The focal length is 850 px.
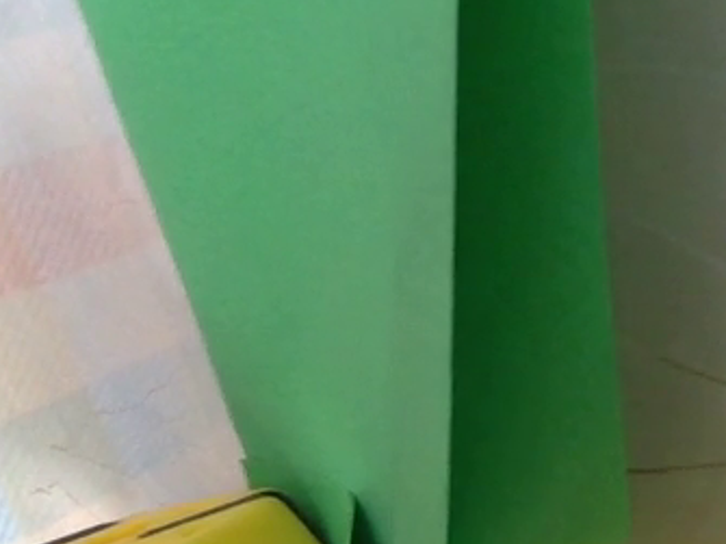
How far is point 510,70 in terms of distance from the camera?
0.068 meters

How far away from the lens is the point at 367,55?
85mm

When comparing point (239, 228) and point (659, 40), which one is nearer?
point (659, 40)

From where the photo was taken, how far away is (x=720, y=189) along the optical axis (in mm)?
67

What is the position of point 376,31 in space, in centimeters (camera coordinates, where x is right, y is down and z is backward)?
(0.1, -2.2, -8.3)

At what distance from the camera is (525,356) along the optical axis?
0.074m

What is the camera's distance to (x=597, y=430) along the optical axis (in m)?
0.078

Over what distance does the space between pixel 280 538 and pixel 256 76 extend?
67 millimetres

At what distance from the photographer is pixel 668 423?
3.06 inches

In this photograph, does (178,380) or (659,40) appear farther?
(178,380)

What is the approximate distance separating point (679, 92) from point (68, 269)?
13.9 cm

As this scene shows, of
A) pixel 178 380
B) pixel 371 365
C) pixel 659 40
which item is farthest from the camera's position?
pixel 178 380

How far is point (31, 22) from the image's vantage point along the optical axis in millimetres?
149

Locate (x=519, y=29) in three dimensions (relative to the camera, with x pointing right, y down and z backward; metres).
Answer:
(0.012, -0.019, -0.067)

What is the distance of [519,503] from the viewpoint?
78 mm

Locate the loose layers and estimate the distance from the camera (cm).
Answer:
[360,232], 9.7 cm

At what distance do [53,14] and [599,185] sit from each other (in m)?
0.103
